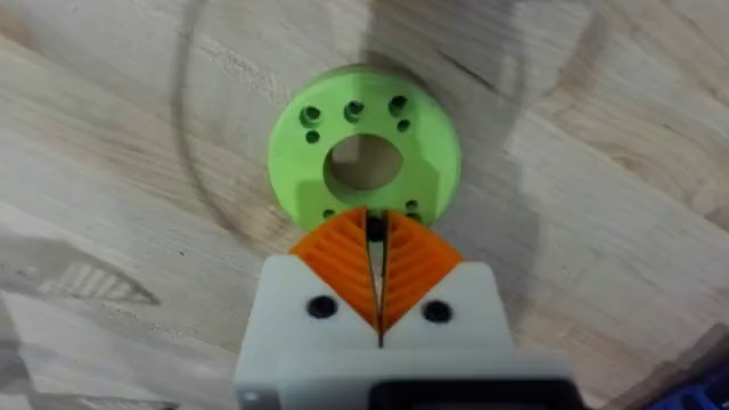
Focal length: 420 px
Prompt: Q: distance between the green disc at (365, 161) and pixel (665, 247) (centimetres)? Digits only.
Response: 17.4

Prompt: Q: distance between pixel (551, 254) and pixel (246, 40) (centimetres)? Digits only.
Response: 19.3

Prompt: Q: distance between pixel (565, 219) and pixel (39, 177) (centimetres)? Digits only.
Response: 27.7

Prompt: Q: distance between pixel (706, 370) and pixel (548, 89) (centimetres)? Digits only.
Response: 23.2

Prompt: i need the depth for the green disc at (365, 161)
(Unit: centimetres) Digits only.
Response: 20.6

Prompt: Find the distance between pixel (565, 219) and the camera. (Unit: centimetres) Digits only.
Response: 22.3

